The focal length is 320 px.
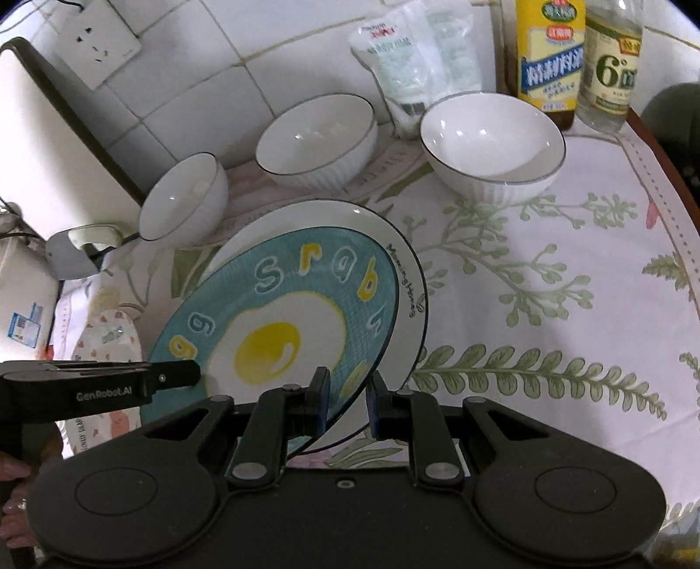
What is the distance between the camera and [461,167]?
0.26m

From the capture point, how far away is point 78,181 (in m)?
0.30

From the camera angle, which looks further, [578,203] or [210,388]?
[578,203]

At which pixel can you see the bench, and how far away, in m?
[547, 315], 0.201 m

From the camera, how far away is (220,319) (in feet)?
0.71

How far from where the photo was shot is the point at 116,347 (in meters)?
0.32

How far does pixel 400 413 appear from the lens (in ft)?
0.30

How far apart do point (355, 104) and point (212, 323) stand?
238mm

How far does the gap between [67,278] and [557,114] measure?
0.76m

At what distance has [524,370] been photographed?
194mm

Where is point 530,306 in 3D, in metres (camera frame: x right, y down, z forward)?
(0.134, 0.004, 0.208)

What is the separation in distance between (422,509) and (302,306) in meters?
0.16

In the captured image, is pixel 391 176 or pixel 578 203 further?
pixel 391 176

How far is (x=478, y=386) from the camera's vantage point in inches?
7.88

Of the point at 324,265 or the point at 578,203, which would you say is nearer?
the point at 324,265

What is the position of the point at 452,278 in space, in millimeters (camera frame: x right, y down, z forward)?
(81, -17, 235)

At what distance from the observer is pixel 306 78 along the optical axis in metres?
0.28

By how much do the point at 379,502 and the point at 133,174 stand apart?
48.7cm
